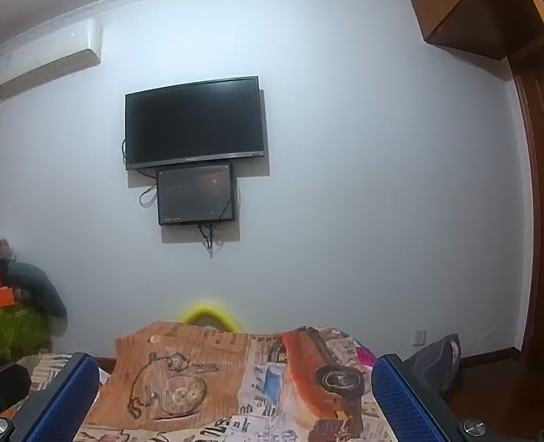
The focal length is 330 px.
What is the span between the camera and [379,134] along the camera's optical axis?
5.511ft

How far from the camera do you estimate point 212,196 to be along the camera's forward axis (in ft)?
5.232

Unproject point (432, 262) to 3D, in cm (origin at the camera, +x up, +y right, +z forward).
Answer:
(-20.8, 92.3, 169.5)

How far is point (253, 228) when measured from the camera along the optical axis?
1671 mm

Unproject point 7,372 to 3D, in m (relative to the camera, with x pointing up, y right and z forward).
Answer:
(-0.064, -0.116, 0.097)

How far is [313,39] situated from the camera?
1.673m

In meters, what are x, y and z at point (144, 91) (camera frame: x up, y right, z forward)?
(0.729, -0.665, 1.590)

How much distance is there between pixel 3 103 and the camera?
1637mm

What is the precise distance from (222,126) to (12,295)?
4.677ft

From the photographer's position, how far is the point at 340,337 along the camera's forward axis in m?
0.983

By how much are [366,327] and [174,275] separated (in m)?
1.095

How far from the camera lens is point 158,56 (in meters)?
1.660

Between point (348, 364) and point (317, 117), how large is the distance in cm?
125.5

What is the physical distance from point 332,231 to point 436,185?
677 millimetres

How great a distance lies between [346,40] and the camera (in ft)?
5.500

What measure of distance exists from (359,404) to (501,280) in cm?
161.0

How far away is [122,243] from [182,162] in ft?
1.843

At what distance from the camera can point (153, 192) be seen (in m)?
1.664

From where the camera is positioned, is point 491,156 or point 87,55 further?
point 491,156

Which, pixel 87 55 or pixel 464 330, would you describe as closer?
pixel 87 55
